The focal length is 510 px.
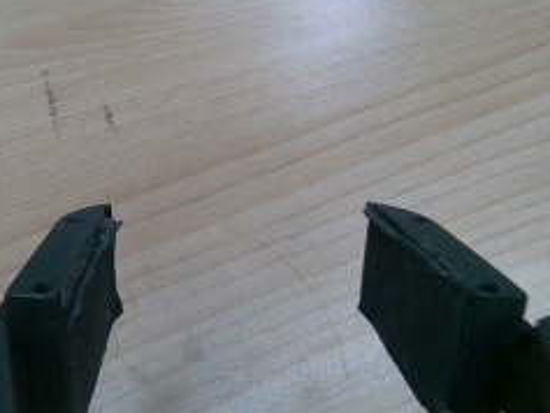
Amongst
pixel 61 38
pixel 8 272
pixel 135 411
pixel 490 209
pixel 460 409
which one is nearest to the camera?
pixel 460 409

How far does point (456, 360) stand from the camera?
7.9cm

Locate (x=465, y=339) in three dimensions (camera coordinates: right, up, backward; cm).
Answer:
(2.7, -1.9, -7.8)

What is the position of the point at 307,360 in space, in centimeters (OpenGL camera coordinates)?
(0.9, -4.4, -14.5)

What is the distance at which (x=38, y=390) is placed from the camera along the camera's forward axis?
0.220 ft

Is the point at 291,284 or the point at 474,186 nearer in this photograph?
the point at 291,284

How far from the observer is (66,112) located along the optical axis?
19.5 centimetres

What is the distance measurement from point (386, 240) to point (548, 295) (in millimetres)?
90

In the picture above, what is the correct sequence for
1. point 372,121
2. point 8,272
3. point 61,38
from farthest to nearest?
point 61,38 → point 372,121 → point 8,272

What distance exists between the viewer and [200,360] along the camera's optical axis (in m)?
0.142

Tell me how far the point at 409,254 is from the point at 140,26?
0.608ft

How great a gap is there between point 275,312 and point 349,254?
31 millimetres

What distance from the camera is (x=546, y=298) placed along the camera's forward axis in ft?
0.530

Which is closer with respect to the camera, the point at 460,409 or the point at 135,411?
the point at 460,409

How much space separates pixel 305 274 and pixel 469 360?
8.4 centimetres

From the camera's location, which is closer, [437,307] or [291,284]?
[437,307]

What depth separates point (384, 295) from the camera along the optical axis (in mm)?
100

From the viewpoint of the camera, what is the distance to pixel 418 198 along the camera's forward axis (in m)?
0.179

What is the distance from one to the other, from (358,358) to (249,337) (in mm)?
31

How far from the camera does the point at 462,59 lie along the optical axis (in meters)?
0.221

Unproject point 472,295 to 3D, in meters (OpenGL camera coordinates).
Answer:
(0.027, -0.013, -0.076)

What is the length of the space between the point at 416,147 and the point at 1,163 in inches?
6.09

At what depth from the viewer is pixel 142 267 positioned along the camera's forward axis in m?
0.158
